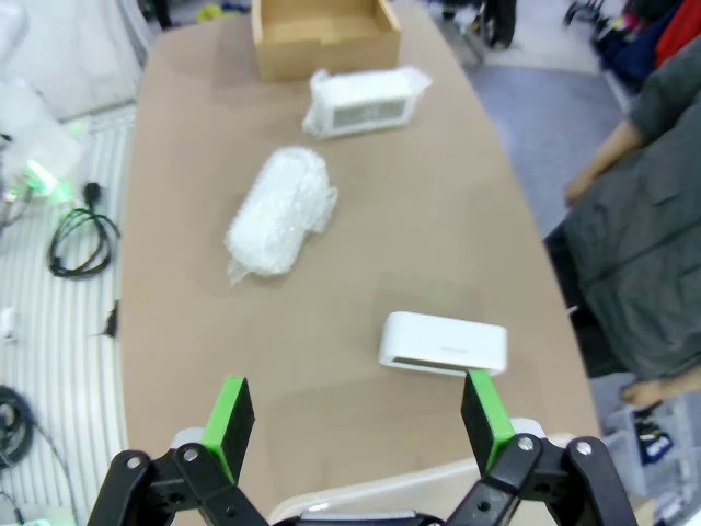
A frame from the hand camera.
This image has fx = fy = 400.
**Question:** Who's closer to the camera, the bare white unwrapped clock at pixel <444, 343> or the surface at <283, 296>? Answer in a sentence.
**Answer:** The bare white unwrapped clock at pixel <444, 343> sits closer.

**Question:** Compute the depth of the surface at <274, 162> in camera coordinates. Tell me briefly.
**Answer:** 46.9 cm.

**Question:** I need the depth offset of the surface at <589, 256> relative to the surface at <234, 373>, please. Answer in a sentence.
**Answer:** The surface at <589, 256> sits 14.3 cm further back.

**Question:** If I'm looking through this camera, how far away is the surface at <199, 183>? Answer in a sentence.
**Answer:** The camera is 54.6 cm from the surface at <199, 183>.

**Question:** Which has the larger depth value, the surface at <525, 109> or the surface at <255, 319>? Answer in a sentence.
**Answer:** The surface at <525, 109>, it's more distant.

